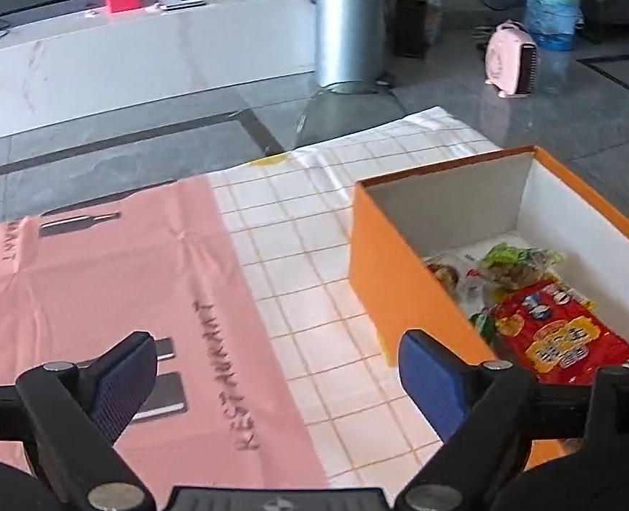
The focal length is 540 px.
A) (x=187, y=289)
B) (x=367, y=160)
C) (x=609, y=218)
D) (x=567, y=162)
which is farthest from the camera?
(x=567, y=162)

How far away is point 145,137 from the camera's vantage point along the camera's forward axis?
154.9 cm

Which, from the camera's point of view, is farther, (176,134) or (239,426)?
(176,134)

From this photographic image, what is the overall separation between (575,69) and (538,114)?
2.033 feet

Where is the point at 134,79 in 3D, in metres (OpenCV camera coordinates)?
(-0.593, -0.578, 1.655)

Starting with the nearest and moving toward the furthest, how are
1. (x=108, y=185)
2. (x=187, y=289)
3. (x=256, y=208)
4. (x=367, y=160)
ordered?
(x=187, y=289)
(x=256, y=208)
(x=367, y=160)
(x=108, y=185)

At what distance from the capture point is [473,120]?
1.667 meters

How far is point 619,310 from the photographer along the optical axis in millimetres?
456

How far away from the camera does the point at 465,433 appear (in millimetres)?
79

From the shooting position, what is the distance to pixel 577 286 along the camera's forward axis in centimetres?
50.9

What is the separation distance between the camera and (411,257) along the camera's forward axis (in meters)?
0.387

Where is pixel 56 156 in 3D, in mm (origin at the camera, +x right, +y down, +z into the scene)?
(-774, -289, 1472)

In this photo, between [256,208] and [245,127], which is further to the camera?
[245,127]

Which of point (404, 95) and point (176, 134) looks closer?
point (176, 134)

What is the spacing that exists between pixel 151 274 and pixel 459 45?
81.69 inches

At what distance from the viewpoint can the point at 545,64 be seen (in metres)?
2.099

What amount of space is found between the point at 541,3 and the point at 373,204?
2284mm

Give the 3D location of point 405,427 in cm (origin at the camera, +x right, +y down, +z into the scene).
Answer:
(7.2, 13.5, 40.7)

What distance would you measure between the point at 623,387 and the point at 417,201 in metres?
0.413

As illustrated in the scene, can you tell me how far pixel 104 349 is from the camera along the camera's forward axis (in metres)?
0.455

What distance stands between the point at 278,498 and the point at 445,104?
71.83 inches

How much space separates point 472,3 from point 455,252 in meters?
2.242

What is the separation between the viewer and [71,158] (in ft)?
4.778
